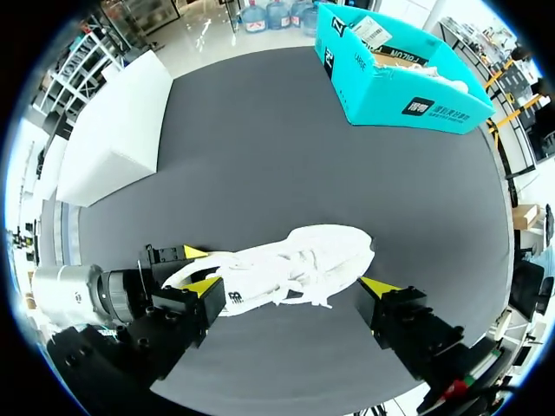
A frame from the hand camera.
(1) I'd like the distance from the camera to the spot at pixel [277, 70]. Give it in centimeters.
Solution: 32
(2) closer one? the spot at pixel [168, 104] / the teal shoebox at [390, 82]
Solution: teal shoebox at [390, 82]
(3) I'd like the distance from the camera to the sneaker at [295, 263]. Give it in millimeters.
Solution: 189
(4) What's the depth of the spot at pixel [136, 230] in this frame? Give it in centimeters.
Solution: 28
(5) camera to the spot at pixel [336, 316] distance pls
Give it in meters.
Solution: 0.26
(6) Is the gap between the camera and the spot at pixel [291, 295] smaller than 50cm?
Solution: yes
